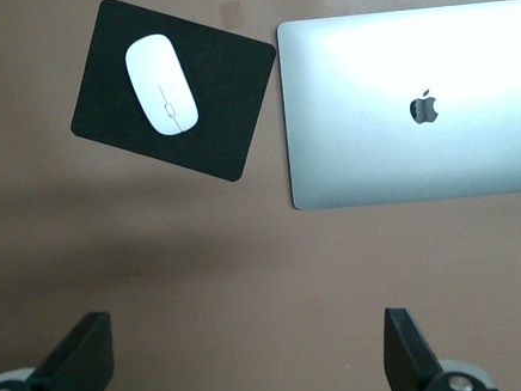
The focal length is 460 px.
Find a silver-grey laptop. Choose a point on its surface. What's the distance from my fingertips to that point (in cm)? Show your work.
Where the fingertips would meet: at (250, 320), depth ≈ 16.4 cm
Silver-grey laptop: at (426, 104), depth ≈ 51.1 cm
Ahead = object depth − fingertip depth = 51.1 − 16.4 = 34.7 cm
Right of the fingertips ≈ 17.2 cm
Down from the fingertips ≈ -10.7 cm
Total distance = √(ahead² + right² + down²) = √(34.7² + 17.2² + (-10.7)²) = 40.2 cm
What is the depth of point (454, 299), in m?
0.543
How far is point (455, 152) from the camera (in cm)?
51.6
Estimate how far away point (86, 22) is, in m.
0.524
